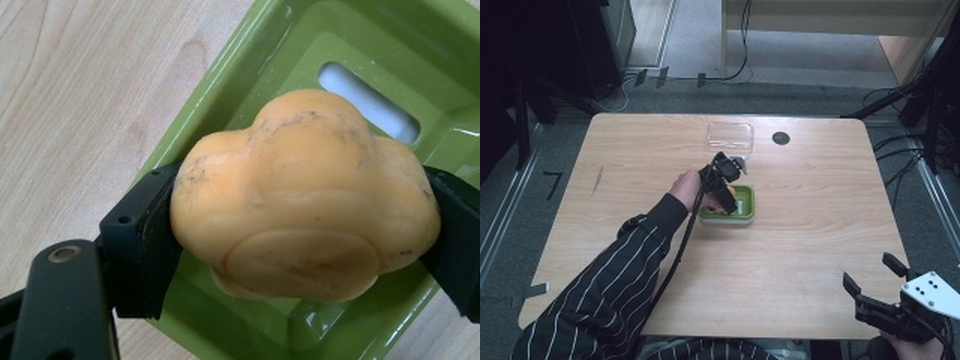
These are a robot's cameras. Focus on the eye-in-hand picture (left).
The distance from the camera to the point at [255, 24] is 0.092 m.
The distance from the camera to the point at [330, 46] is 0.112 m.
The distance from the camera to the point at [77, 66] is 0.137 m.
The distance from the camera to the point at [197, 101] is 0.096 m.
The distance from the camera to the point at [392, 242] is 0.063 m.
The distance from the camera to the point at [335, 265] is 0.064 m.
